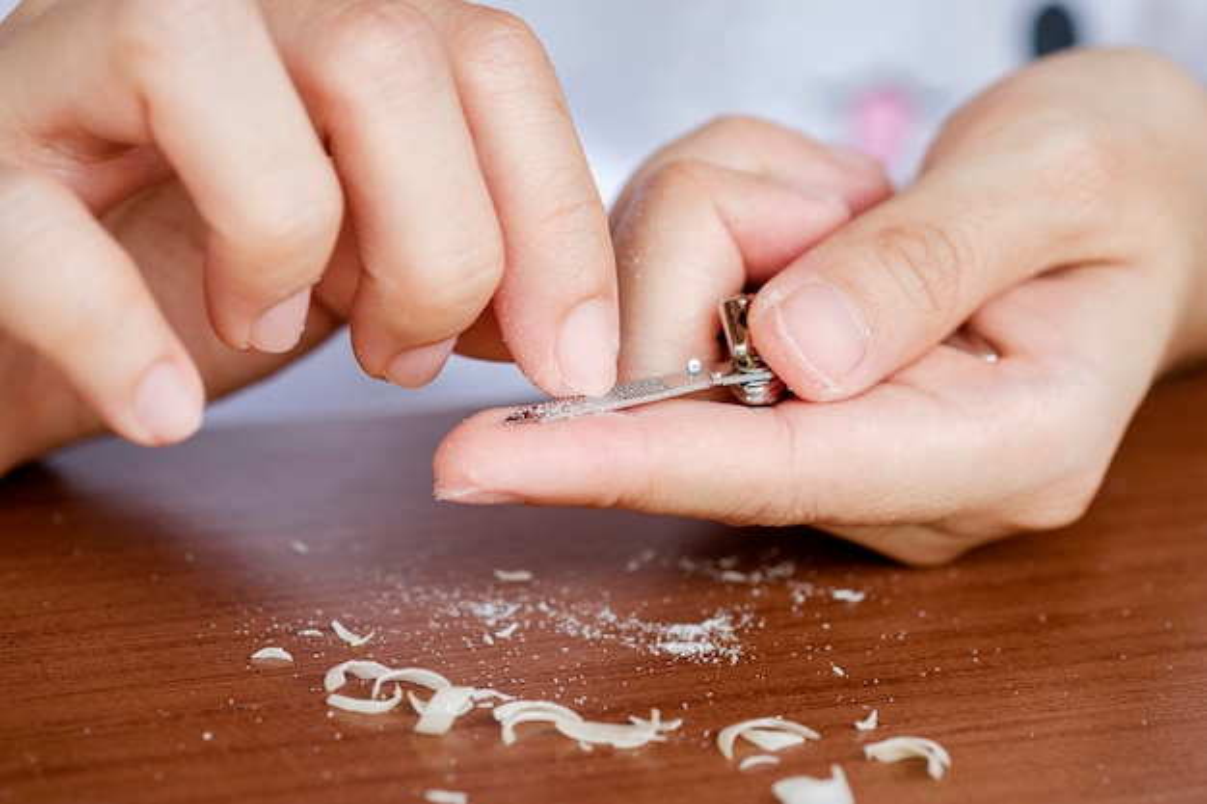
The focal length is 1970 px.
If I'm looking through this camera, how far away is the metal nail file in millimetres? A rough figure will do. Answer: 287 mm
